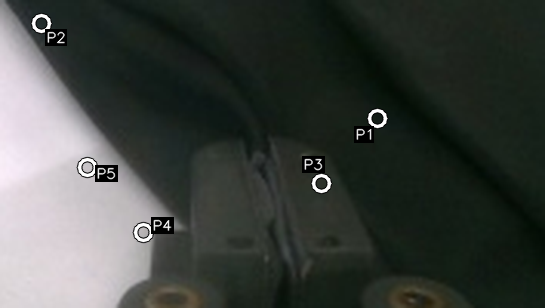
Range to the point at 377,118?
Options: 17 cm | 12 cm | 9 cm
12 cm
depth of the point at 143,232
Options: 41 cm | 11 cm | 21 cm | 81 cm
11 cm
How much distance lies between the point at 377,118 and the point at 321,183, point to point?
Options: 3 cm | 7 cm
3 cm
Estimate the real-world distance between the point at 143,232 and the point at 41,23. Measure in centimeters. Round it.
4 cm
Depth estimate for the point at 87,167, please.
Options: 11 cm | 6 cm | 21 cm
11 cm
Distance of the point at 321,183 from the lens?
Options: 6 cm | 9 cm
9 cm
